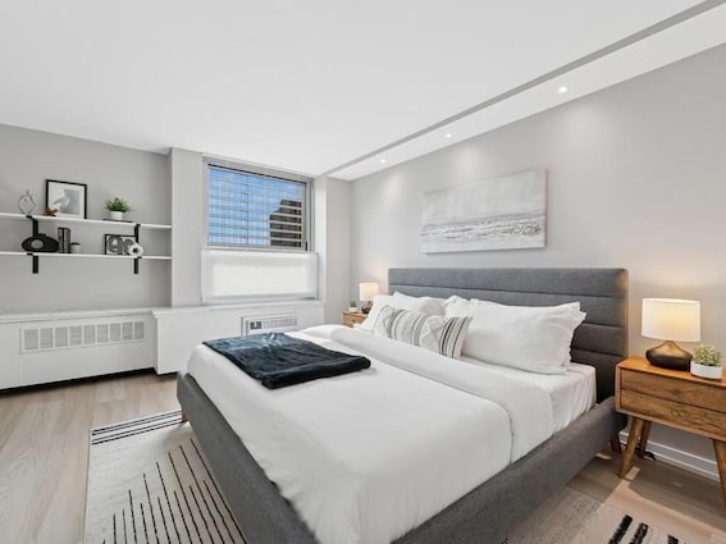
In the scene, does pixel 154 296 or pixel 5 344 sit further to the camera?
pixel 154 296

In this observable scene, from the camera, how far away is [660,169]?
2.31m

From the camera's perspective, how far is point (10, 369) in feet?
9.69

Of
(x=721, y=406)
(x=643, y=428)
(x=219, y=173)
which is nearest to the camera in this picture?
(x=721, y=406)

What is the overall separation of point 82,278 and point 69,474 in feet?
7.54

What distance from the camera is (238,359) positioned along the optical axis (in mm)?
2090

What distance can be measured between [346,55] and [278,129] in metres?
1.29

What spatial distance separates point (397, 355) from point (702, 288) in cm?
187

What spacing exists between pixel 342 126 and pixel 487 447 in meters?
2.82

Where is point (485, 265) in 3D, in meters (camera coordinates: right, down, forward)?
(1.15, -0.06, 3.24)

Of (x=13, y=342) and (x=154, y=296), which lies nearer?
(x=13, y=342)

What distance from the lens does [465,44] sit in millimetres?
2053

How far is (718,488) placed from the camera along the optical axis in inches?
79.6

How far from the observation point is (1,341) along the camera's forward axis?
2912 mm

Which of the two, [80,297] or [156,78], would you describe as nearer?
[156,78]

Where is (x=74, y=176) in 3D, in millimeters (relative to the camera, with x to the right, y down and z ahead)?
(-3033, -1010, 3397)

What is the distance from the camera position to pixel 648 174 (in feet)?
7.72

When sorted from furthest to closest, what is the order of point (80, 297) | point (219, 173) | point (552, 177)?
point (219, 173) > point (80, 297) > point (552, 177)

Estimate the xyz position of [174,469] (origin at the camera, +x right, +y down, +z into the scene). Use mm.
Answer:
(-1154, 1204, 2008)

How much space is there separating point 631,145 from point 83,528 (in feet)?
12.7

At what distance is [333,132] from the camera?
3.31 metres

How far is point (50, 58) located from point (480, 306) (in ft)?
11.3

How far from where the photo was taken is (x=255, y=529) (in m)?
1.25
